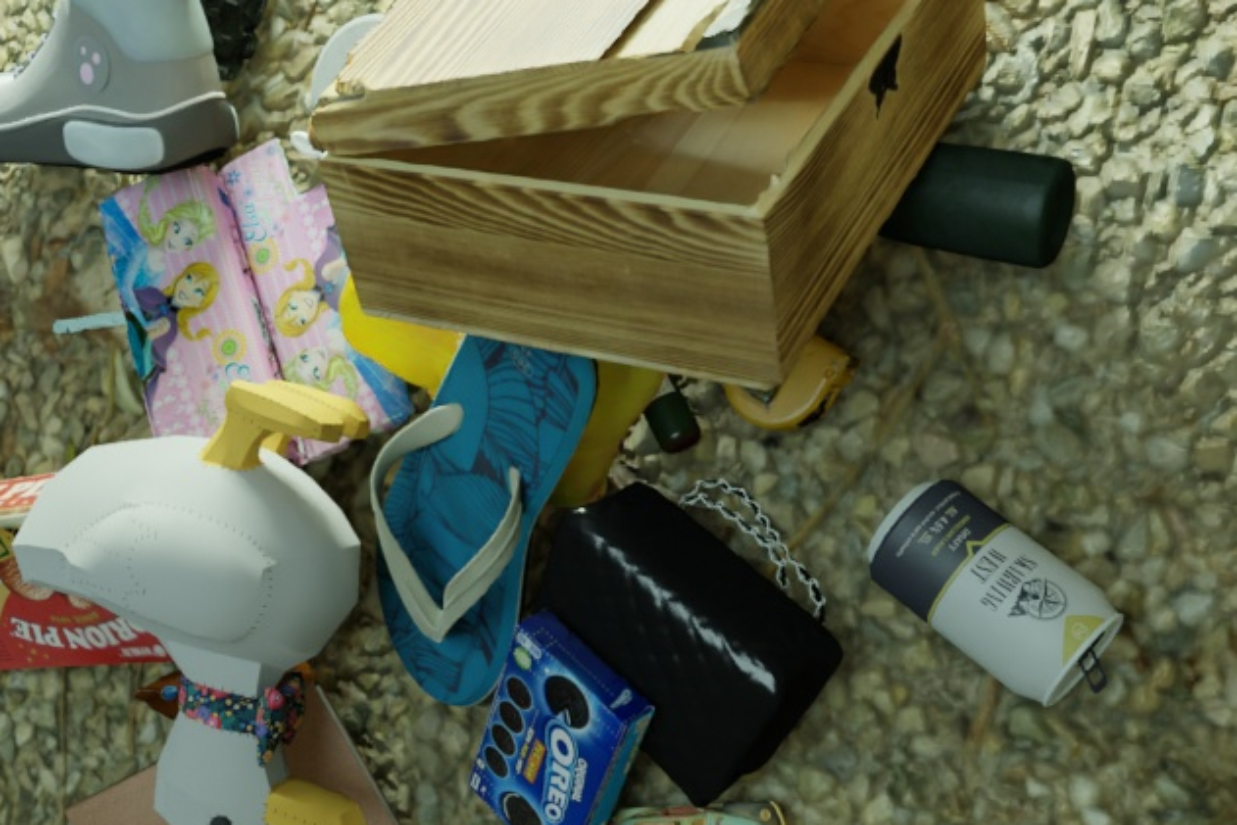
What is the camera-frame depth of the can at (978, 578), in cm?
88.6
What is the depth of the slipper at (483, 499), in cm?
97.2
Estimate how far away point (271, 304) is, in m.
1.10
